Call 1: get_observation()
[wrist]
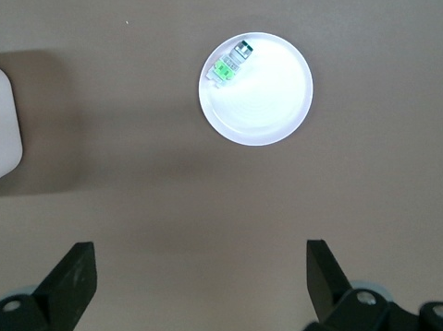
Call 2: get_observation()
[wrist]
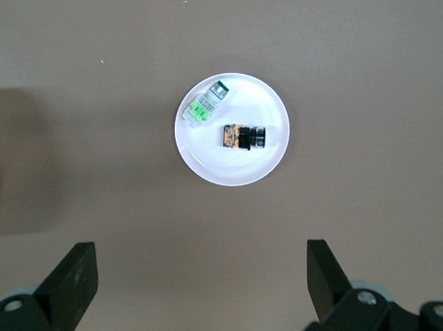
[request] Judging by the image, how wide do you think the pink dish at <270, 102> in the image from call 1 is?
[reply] about 188 mm
